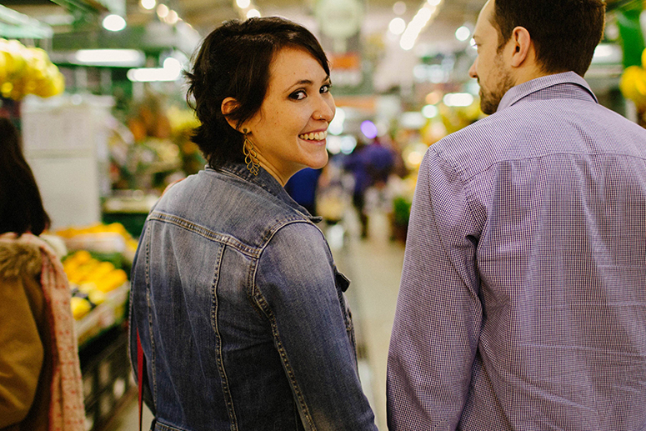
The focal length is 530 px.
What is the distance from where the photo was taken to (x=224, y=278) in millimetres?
1094

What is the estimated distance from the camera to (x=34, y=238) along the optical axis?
176cm

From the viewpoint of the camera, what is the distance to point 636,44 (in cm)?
371

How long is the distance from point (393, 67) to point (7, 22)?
1764 cm

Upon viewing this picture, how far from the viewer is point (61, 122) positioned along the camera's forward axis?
14.9ft

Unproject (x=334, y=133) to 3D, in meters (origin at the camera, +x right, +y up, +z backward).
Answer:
(0.52, 3.66, -23.73)

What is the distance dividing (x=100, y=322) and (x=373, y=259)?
594 centimetres

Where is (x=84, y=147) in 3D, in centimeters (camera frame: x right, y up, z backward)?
(-204, 59, -455)

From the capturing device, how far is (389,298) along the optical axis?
646cm

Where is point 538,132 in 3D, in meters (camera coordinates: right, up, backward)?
(0.47, 0.18, -1.15)

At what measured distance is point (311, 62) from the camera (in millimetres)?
1236

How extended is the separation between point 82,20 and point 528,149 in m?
3.55

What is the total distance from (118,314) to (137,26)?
366 centimetres

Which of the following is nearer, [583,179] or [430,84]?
[583,179]

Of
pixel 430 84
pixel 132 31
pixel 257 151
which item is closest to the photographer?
pixel 257 151

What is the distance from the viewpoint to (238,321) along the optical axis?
3.60ft

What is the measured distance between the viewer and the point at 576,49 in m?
1.27

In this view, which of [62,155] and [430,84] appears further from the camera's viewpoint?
[430,84]

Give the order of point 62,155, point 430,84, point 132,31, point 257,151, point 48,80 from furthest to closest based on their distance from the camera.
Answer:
point 430,84 → point 132,31 → point 62,155 → point 48,80 → point 257,151

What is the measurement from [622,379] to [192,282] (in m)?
0.94

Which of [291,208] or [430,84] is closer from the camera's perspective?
[291,208]

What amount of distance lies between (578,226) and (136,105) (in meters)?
5.99

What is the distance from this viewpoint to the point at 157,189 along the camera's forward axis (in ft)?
22.1
